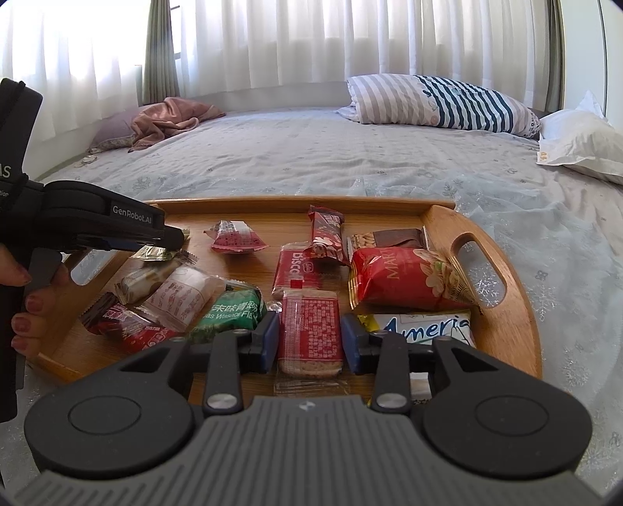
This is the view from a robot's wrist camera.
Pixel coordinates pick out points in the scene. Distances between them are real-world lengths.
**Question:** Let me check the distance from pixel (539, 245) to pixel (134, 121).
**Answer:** 1248 millimeters

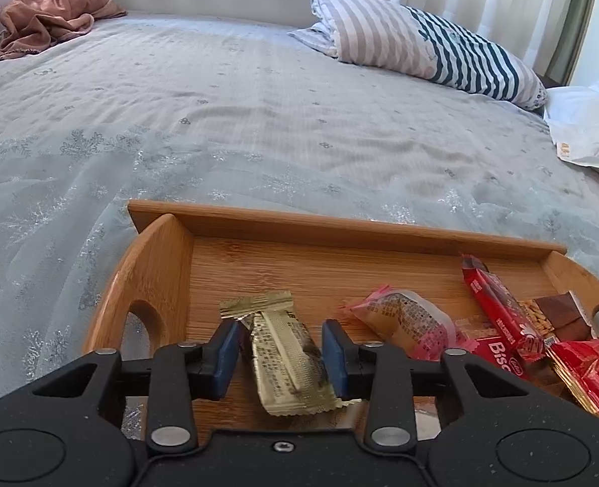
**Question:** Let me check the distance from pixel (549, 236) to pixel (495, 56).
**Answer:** 1100 millimeters

